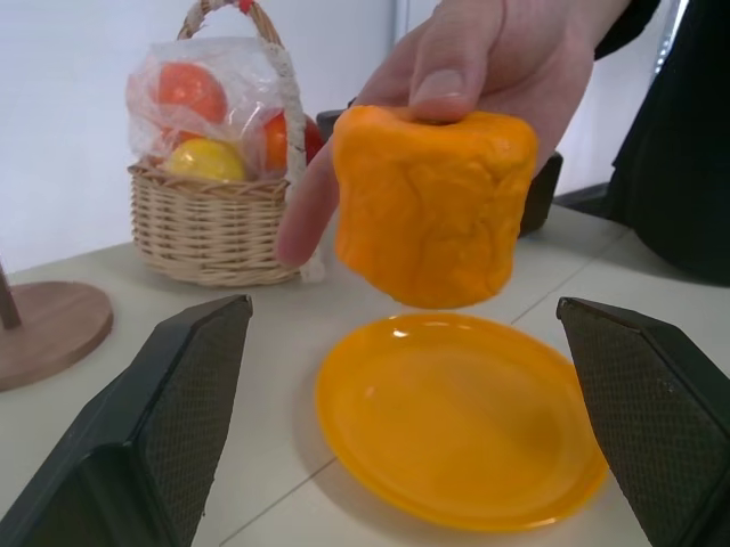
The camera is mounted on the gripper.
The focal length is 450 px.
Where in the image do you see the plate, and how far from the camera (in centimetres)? column 456, row 416, 30.9 cm
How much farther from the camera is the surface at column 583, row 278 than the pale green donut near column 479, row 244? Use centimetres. This image doesn't seem to have a pale green donut in it.
